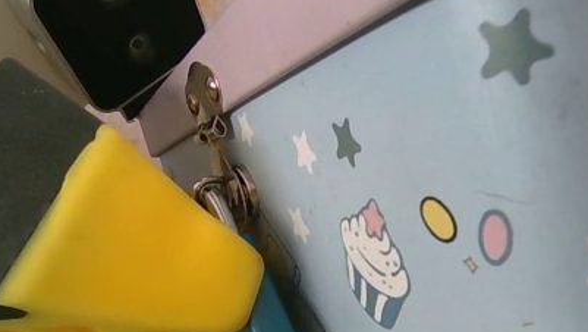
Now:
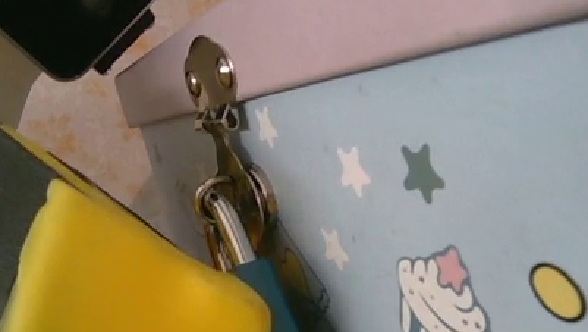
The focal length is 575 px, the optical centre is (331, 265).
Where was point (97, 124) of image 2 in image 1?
hidden
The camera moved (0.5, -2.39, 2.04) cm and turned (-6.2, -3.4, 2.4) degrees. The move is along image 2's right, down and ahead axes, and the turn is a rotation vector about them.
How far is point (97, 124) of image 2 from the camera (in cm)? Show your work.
Match in image 1: hidden, so can't triangulate
Depth ~ 64.7 cm
